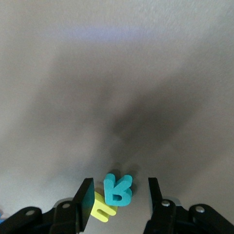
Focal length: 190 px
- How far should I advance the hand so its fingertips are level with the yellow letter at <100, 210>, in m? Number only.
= 0.025
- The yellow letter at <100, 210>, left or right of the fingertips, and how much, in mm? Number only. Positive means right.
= -22
